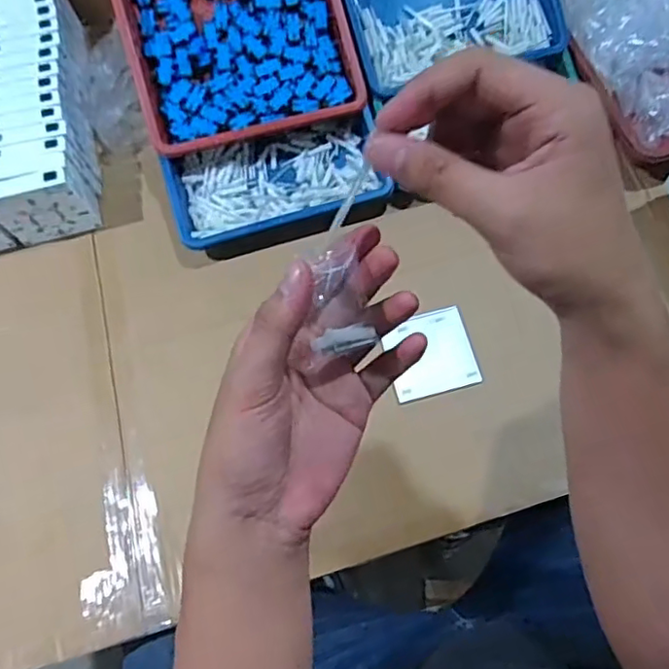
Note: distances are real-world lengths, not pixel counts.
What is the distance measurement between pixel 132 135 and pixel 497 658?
2.152ft

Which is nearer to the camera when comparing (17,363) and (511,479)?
(511,479)

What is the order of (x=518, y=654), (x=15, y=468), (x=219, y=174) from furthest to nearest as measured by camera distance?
1. (x=219, y=174)
2. (x=15, y=468)
3. (x=518, y=654)

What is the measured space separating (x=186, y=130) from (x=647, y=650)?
0.617 m

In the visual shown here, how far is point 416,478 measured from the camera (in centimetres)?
56.7

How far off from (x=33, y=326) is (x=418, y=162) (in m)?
0.550

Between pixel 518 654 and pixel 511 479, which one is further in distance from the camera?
pixel 511 479

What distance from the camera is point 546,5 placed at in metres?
0.641

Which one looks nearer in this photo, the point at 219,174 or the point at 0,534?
the point at 0,534

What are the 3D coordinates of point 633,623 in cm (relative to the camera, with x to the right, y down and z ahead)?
(17.6, 17.0, 33.6)

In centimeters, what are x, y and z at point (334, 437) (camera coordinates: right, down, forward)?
(0.0, 5.5, 32.0)

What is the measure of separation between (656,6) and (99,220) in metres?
0.675

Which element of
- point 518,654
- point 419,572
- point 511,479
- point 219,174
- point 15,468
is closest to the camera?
point 518,654

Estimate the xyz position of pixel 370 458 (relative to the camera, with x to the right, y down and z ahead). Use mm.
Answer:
(37, 121, 580)

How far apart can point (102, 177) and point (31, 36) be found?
163 mm

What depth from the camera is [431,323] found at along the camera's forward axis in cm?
60.6

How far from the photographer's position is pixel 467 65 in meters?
0.232

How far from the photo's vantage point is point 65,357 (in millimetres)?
638

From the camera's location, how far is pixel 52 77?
2.180ft

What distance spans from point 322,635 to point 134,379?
0.308m

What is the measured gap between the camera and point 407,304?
0.287m

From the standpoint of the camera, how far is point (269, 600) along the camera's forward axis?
31.2cm

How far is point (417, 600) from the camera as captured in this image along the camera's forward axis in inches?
46.86
